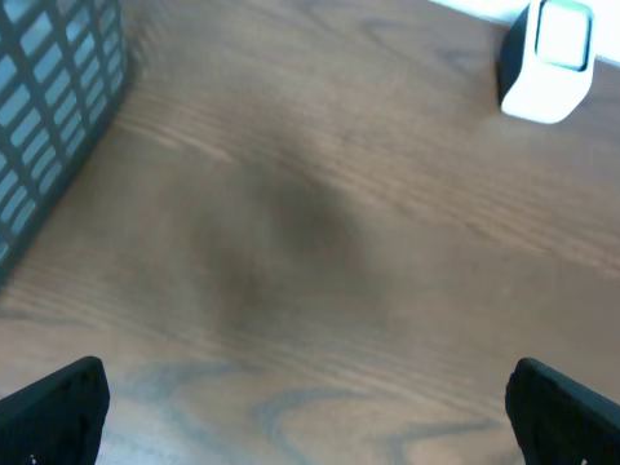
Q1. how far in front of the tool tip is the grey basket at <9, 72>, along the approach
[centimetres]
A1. 17.4 centimetres.

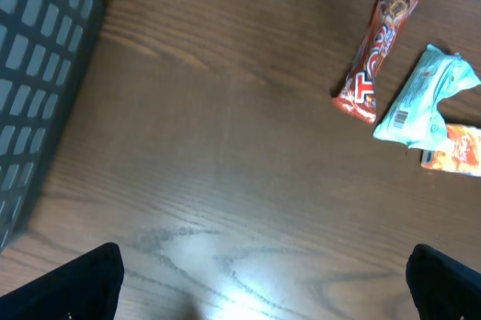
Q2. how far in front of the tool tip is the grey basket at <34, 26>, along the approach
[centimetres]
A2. 18.8 centimetres.

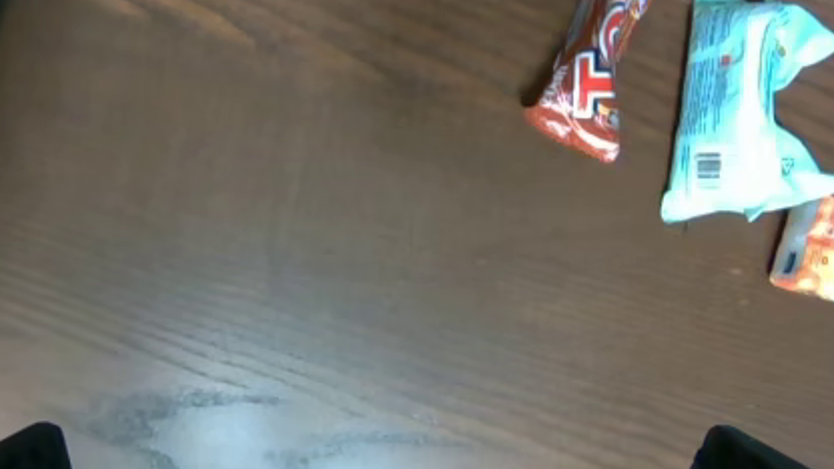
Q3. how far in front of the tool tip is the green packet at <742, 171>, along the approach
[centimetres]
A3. 23.6 centimetres.

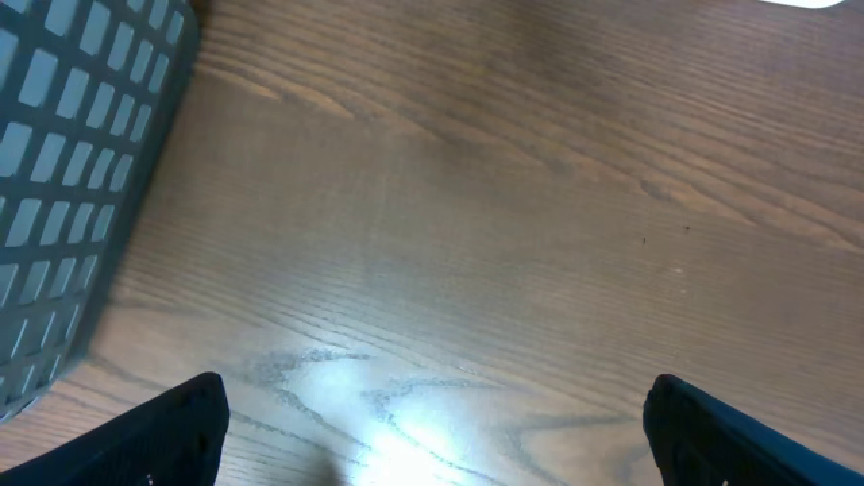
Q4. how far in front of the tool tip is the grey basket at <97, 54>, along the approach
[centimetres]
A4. 18.7 centimetres.

